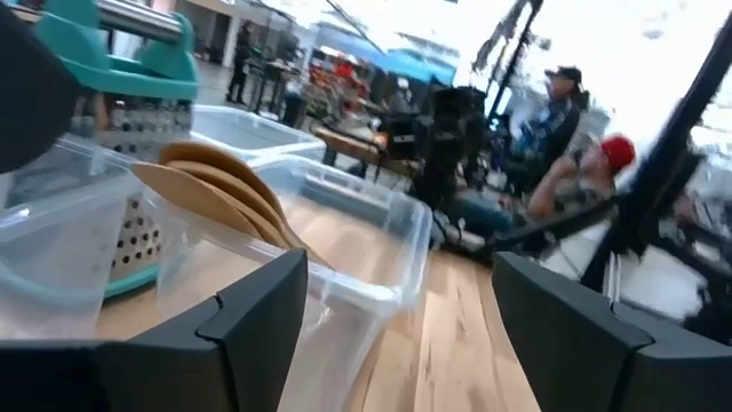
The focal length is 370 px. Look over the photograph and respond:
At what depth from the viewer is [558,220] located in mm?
712

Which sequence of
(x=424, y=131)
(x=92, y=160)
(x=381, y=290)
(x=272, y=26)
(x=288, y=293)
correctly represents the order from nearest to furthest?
(x=288, y=293), (x=381, y=290), (x=92, y=160), (x=424, y=131), (x=272, y=26)

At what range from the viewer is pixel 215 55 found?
16.547 ft

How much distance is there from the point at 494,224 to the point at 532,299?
79.6cm

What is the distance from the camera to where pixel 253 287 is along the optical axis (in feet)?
0.26

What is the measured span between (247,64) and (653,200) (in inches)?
205.01

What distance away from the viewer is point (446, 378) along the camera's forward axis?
1.258 ft

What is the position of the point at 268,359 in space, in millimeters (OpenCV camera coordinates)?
(-21, 32, 77)

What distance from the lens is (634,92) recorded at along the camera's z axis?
3694 mm

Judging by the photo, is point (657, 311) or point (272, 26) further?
point (272, 26)

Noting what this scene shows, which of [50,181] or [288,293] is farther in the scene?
[50,181]

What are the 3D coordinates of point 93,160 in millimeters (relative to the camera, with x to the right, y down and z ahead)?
(-205, -36, 273)

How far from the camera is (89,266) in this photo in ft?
0.83

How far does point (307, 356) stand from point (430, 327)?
259 millimetres

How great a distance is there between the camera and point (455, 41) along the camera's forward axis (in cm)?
434.2

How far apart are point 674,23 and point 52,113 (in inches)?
185.55

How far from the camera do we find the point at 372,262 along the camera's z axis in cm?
58.7

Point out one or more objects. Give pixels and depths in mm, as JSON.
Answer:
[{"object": "wooden heads", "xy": [204, 196], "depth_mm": 203}]
